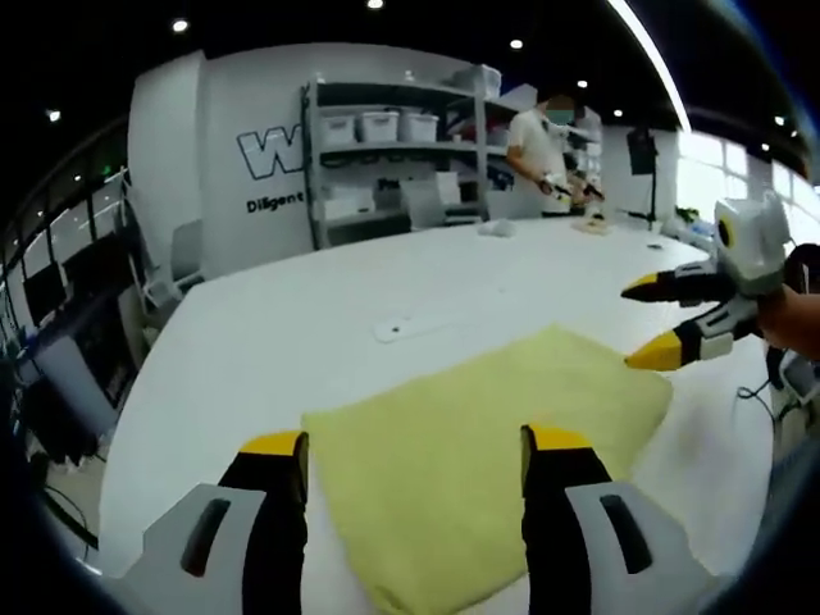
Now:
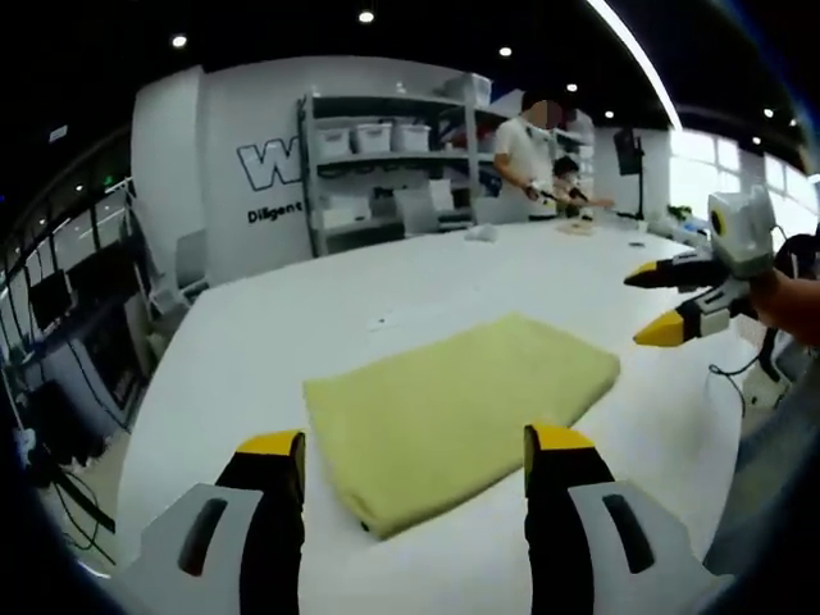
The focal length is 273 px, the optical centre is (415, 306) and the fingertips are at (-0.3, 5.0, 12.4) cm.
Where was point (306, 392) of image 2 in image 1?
[306, 425]
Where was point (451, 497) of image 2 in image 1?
[484, 591]
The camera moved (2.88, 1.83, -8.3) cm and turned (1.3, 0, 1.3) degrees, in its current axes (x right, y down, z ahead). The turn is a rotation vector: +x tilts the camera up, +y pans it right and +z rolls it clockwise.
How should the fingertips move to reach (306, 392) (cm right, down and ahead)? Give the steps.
In image 1: (306, 425)
Lens distortion: too large to triangulate
Depth ≈ 31.0 cm
Right of the camera ≈ -13.6 cm
Down from the camera ≈ 10.8 cm
Offset = (right, down, depth) - fingertips = (-13.6, 10.8, 31.0) - (-0.3, 5.0, 12.4) = (-13.3, 5.8, 18.6) cm
Between the fingers? no
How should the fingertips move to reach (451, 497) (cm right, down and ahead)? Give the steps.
In image 1: (484, 591)
Lens distortion: too large to triangulate
Depth ≈ 18.2 cm
Right of the camera ≈ 2.9 cm
Down from the camera ≈ 15.7 cm
Offset = (right, down, depth) - fingertips = (2.9, 15.7, 18.2) - (-0.3, 5.0, 12.4) = (3.2, 10.7, 5.8) cm
Between the fingers? no
